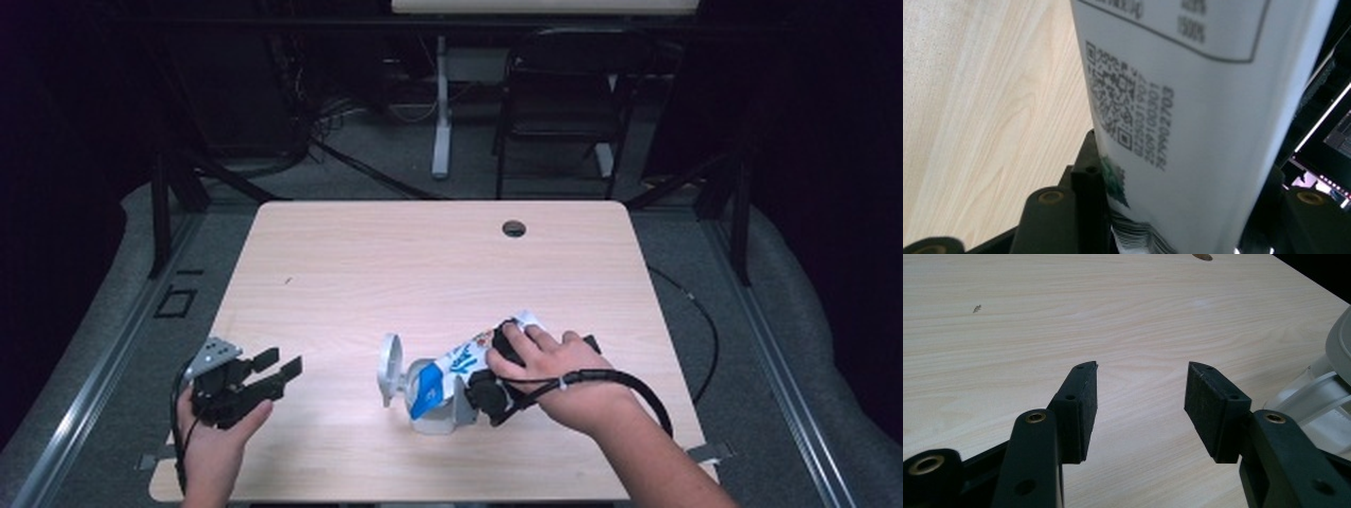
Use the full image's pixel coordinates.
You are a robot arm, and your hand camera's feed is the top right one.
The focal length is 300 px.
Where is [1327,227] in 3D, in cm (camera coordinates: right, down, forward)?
(4.2, 2.1, 6.1)

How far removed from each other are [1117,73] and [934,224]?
0.920 feet

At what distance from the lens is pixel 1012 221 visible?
35.9 cm

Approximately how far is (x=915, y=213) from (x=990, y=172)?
63 millimetres

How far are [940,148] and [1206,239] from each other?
8.67 inches

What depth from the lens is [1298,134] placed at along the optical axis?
1.391m

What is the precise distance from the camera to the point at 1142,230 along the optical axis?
8.2 cm

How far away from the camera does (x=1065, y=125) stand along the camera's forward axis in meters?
0.324

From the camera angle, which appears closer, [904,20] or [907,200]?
[904,20]

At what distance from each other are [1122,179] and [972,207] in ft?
0.873

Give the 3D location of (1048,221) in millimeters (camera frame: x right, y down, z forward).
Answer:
(-16, 20, 64)

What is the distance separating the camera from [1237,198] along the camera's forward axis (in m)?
0.060

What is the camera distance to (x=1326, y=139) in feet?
4.318

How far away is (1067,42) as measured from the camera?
0.255 m

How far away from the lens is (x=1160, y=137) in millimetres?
62

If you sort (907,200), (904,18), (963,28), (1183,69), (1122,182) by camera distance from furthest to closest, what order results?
1. (907,200)
2. (963,28)
3. (904,18)
4. (1122,182)
5. (1183,69)

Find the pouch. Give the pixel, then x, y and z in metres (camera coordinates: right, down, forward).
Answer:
(1189, 67), at (0.010, -0.010, 0.050)

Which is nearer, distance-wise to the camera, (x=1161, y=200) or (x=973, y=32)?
(x=1161, y=200)
